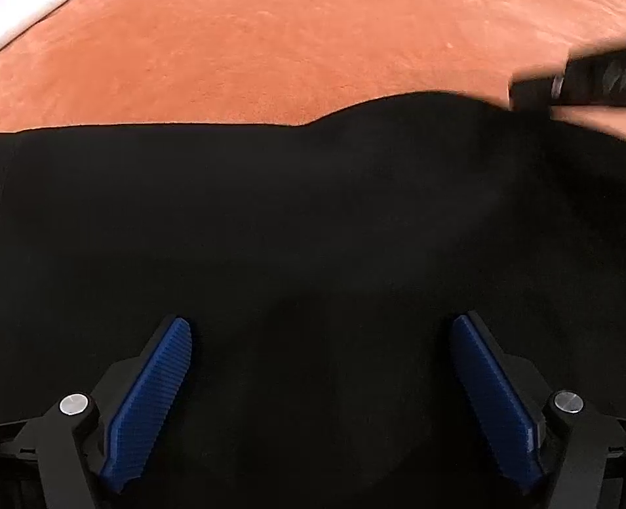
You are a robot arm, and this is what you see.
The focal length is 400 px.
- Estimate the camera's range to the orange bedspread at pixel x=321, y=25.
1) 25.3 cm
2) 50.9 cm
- 1
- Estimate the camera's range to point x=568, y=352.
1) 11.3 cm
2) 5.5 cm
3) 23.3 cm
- 1
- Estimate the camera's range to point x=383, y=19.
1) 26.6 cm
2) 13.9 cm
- 1
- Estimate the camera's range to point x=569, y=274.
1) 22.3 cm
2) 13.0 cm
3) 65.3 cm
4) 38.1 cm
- 2
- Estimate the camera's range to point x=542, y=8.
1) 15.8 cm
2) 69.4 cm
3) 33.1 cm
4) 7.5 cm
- 3
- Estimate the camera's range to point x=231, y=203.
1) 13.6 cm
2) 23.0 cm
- 1
